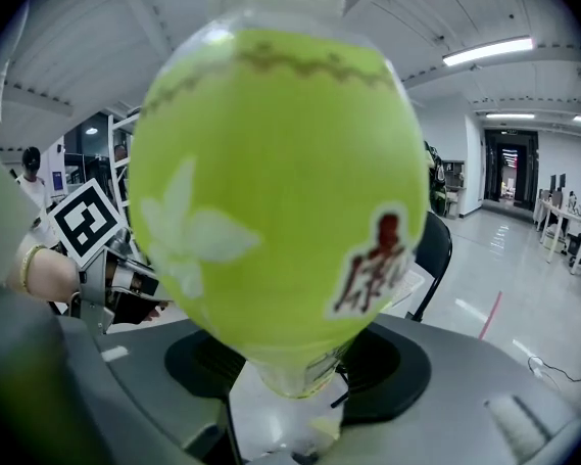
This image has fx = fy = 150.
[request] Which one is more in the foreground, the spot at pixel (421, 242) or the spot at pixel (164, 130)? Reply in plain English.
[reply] I'd say the spot at pixel (164, 130).
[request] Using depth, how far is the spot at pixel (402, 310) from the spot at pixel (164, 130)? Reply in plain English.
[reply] It's about 0.566 metres.
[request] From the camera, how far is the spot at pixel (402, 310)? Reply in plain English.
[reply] Approximately 0.365 metres.
